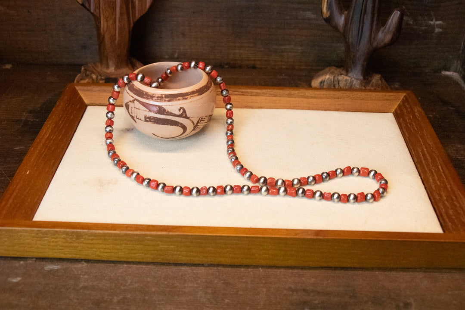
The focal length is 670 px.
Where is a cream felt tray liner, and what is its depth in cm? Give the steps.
Location: (260, 156)
Endpoints: (53, 178), (416, 173)
Apparent size = sqrt((416 - 53)^2 + (178 - 173)^2) = 363 px
Real size: about 35.8 cm
Depth = focal length * real size / apparent size = 670 * 35.8 / 363 = 66.1 cm
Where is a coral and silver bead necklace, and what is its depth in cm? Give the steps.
Location: (233, 156)
Endpoints: (107, 110), (377, 200)
Apparent size = sqrt((377 - 107)^2 + (200 - 110)^2) = 285 px
Real size: about 27.5 cm
Depth = focal length * real size / apparent size = 670 * 27.5 / 285 = 64.6 cm
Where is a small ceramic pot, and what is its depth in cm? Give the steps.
Location: (170, 103)
Endpoints: (123, 105), (215, 99)
Apparent size = sqrt((215 - 123)^2 + (105 - 99)^2) = 92 px
Real size: about 8.9 cm
Depth = focal length * real size / apparent size = 670 * 8.9 / 92 = 64.8 cm
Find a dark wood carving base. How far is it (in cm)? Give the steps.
Location: (346, 80)
Endpoints: (313, 78), (387, 83)
Apparent size = sqrt((387 - 313)^2 + (83 - 78)^2) = 74 px
Real size: about 9.1 cm
Depth = focal length * real size / apparent size = 670 * 9.1 / 74 = 82.4 cm
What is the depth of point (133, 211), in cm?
60.5
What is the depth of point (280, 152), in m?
0.690
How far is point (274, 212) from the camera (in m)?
0.609
